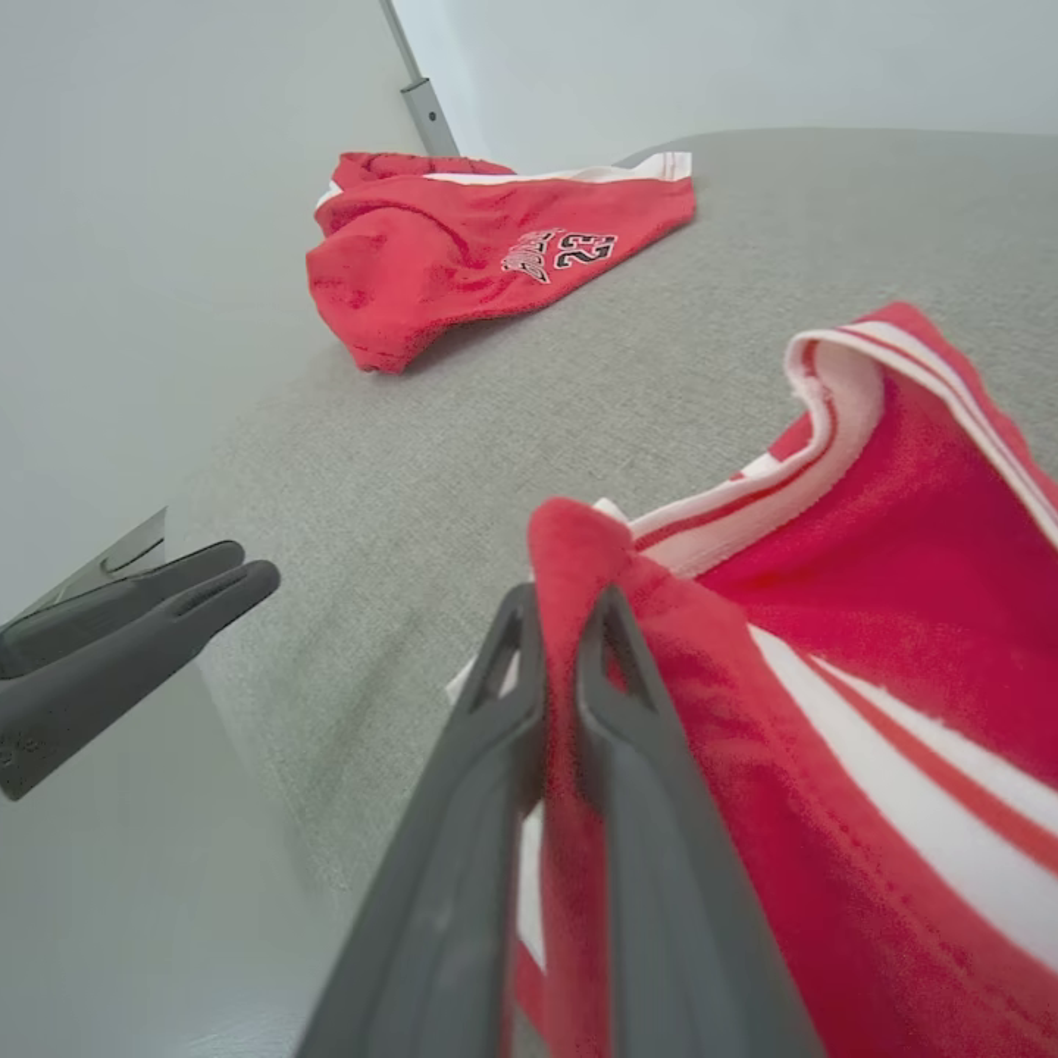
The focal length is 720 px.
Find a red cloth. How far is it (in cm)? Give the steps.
Position in the image: (460, 244)
Edges: (307, 264), (619, 262)
Span in pixels = √((619 - 307)² + (264 - 262)²) = 312 px
True span ≈ 15.6 cm
Distance from the camera = focal length × true span / span in pixels = 720 × 15.6 / 312 = 36.0 cm
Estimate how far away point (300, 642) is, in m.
0.28
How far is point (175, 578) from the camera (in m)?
0.23
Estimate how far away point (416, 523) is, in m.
0.28
